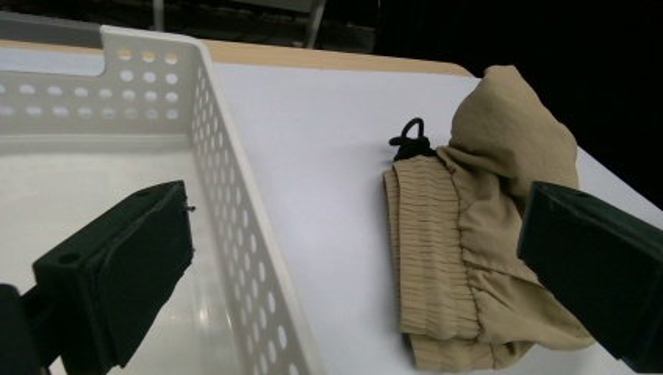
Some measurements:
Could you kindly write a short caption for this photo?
A robot gripper's view of a work surface holding an open container and a bunched-up piece of clothing.

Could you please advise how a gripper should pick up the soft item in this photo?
Pinch a thick fold of the fabric firmly and lift it slowly so that it doesn't slip out or unfold.

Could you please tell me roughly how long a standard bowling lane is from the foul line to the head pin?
It is 60 feet, or about 18.3 metres, from the foul line to the head pin.

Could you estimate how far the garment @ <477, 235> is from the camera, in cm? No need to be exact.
about 23 centimetres

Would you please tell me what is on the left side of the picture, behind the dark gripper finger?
It is a white plastic basket with rows of holes in its sides.

